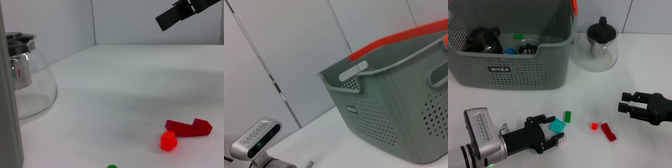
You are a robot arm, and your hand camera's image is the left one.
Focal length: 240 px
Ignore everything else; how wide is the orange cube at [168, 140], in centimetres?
1.8 cm.

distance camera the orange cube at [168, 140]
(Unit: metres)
0.258 m.

